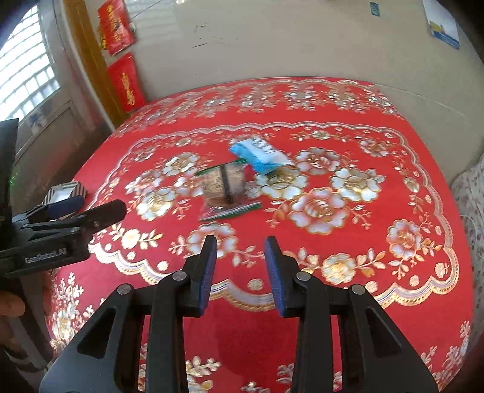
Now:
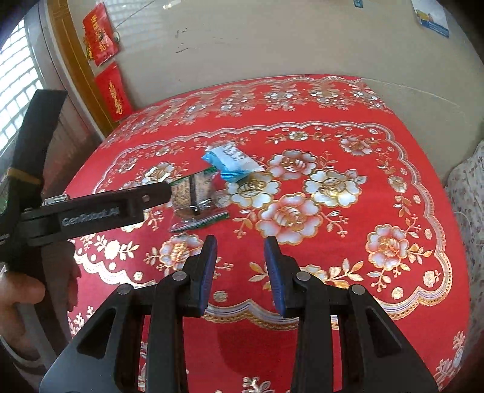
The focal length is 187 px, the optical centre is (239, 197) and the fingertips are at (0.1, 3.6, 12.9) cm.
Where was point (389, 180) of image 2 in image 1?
[404, 180]
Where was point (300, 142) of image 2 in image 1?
[323, 141]
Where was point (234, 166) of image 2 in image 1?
[266, 158]
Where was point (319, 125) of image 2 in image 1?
[339, 126]
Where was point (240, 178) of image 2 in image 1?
[269, 171]
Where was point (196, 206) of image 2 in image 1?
[229, 195]
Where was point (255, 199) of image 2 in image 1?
[285, 191]
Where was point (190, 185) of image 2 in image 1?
[221, 174]
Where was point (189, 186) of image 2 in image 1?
[220, 175]
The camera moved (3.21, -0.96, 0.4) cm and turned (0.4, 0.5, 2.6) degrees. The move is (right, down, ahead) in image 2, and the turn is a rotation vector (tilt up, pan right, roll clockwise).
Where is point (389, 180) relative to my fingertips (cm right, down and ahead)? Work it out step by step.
In image 1: (404, 180)
Lens distortion: too large to triangulate
Depth by eye ≈ 16.6 cm
Right of the camera ≈ 17.6 cm
Down from the camera ≈ -2.0 cm
Offset = (right, down, depth) - fingertips = (17.6, -2.0, 16.6) - (0.1, 3.6, 12.9) = (17.5, -5.6, 3.7) cm
If I closed now, would that point be between the fingertips? no
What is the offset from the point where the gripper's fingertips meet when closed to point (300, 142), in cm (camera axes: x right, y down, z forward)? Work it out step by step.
In image 1: (323, 141)
Lens distortion: too large to triangulate
Depth by eye ≈ 24.2 cm
Right of the camera ≈ 8.5 cm
Down from the camera ≈ -7.6 cm
Offset = (right, down, depth) - fingertips = (8.5, -7.6, 24.2) - (0.1, 3.6, 12.9) = (8.4, -11.2, 11.3) cm
If I closed now, would that point be between the fingertips? no
